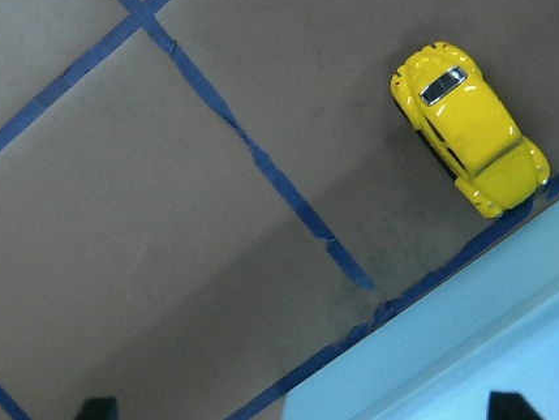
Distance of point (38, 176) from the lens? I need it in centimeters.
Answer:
37.6
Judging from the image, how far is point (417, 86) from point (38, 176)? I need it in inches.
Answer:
9.4
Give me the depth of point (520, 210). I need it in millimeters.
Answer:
374
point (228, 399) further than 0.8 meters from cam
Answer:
no
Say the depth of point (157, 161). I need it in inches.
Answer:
14.6
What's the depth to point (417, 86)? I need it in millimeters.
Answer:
335
